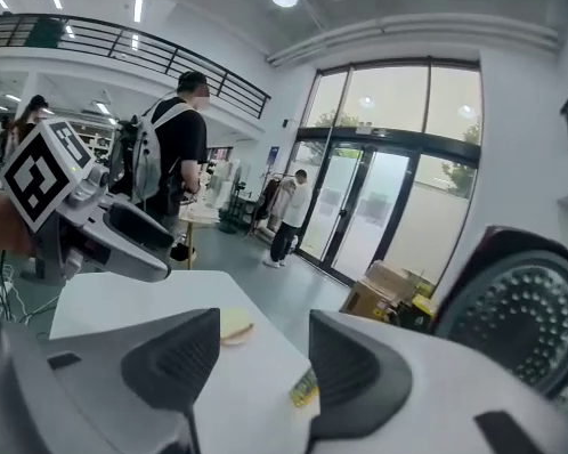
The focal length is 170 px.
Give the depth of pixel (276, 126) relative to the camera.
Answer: It's 384.9 centimetres away.
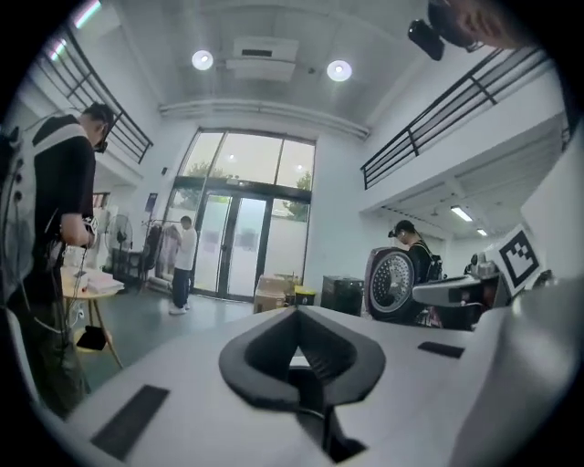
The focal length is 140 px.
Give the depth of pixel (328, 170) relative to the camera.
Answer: It's 318.0 centimetres away.
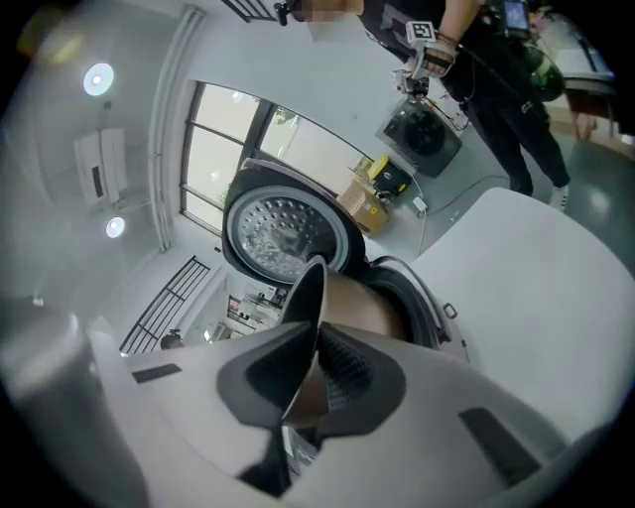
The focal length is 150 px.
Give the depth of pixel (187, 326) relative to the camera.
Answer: It's 277.1 centimetres away.
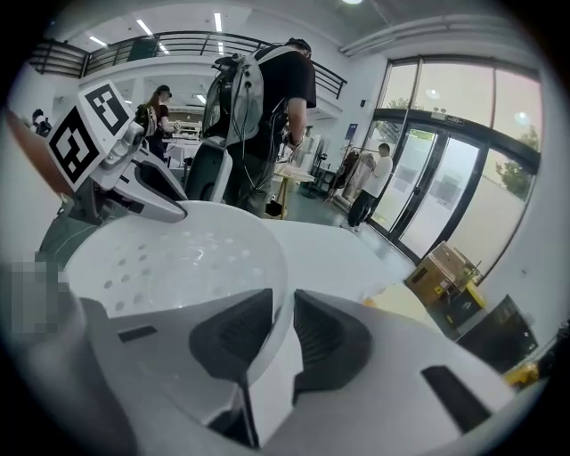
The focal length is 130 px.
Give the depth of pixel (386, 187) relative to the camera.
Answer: It's 239.8 centimetres away.
